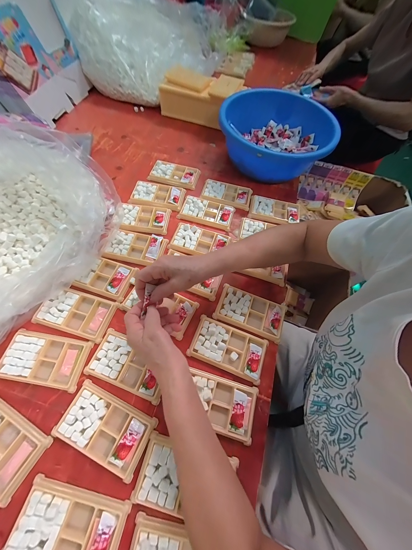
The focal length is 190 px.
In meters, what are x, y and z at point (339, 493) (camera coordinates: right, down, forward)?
(0.125, 0.205, 0.183)

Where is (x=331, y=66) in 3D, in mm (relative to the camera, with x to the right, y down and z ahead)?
(625, -1036, 968)

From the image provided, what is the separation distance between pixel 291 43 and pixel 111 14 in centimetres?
100.1

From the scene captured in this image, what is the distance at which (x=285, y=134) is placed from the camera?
0.626 metres

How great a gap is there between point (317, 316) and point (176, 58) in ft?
3.699

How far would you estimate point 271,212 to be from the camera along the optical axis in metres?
0.519

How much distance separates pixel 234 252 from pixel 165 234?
0.719 ft

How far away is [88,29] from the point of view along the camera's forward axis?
0.640 metres

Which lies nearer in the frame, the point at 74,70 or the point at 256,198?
the point at 256,198

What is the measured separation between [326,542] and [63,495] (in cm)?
41.5

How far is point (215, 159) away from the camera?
604 millimetres

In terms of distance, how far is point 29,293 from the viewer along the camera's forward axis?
35.4cm

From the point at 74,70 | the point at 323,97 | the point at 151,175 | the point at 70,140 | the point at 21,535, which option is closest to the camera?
the point at 21,535

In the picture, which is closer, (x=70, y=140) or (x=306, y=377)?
(x=306, y=377)

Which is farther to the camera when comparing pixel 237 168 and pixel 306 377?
pixel 237 168

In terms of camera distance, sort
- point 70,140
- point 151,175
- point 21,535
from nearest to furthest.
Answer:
point 21,535, point 70,140, point 151,175

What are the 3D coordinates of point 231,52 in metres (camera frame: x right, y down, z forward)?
(0.128, -1.118, 0.979)

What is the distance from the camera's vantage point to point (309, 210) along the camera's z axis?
2.791ft

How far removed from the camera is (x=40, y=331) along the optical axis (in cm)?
36.1

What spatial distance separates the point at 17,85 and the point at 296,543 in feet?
3.914

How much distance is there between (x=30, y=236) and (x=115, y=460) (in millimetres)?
447

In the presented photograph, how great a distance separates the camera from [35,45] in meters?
0.562

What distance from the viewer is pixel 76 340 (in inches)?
13.90
